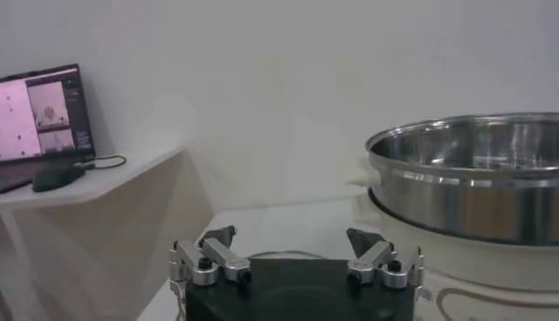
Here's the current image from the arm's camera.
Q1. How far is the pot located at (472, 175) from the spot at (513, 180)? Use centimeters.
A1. 3

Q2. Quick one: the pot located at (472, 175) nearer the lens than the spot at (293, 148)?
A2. yes

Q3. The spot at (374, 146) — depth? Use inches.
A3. 18

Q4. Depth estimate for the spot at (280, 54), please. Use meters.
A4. 0.71

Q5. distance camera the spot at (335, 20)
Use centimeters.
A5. 67

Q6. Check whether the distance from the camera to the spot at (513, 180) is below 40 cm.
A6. yes

